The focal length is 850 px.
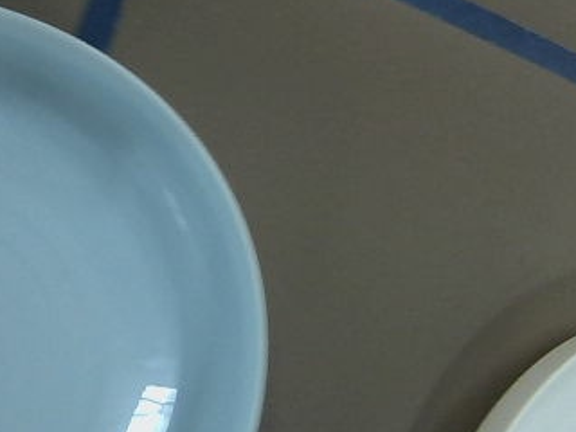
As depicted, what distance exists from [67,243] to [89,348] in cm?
2.7

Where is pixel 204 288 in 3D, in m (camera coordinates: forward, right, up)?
(0.222, -0.022, -0.019)

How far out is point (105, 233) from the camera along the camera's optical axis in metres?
0.213

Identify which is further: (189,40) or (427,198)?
(427,198)

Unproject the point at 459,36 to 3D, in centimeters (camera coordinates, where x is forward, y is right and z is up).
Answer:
(26.8, 5.5, 5.7)

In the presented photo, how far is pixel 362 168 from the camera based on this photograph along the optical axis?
0.843 feet

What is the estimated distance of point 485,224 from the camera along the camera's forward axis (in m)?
0.282

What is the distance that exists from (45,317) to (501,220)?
0.501ft

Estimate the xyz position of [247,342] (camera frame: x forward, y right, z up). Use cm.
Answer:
(22.7, -1.1, -3.3)

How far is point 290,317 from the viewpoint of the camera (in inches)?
9.88

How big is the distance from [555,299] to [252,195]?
124 millimetres

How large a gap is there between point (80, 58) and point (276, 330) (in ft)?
0.324

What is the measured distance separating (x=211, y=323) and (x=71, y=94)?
0.228 feet

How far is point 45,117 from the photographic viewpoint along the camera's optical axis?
200mm

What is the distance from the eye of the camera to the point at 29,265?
20.7 cm

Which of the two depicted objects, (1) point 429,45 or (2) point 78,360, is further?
(1) point 429,45

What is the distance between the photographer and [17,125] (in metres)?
0.199

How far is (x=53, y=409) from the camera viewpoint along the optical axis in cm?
21.4

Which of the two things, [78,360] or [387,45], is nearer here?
[78,360]

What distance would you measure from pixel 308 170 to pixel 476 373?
9.5 centimetres

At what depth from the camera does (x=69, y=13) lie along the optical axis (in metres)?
0.211
